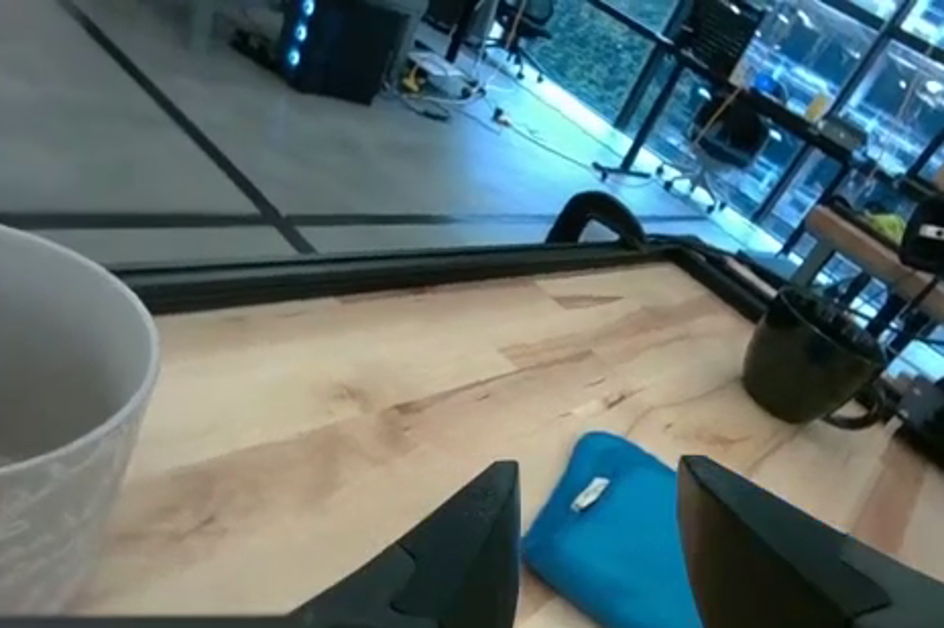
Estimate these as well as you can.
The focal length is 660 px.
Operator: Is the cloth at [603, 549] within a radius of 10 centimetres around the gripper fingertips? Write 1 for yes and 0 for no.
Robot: 0
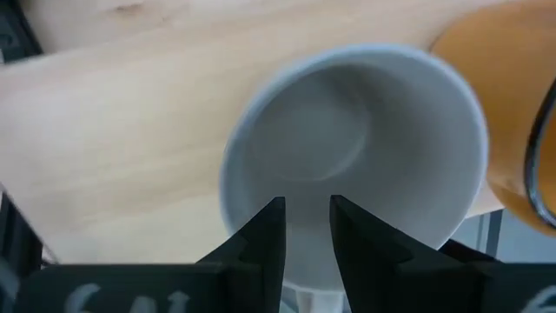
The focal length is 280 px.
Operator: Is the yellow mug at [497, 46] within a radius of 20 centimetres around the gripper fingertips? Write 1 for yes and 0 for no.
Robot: 1
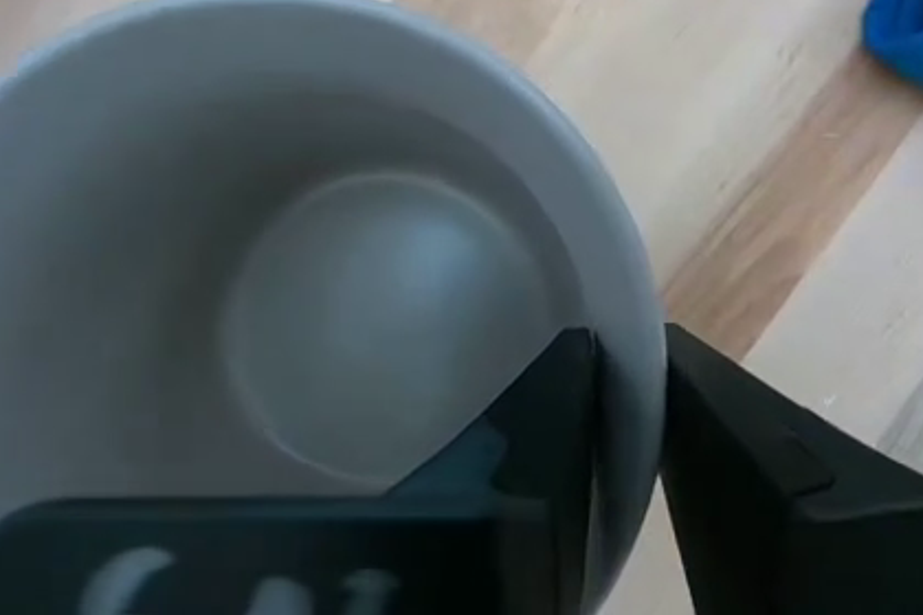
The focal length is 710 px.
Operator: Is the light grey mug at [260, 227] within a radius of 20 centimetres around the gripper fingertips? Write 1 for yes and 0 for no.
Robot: 1
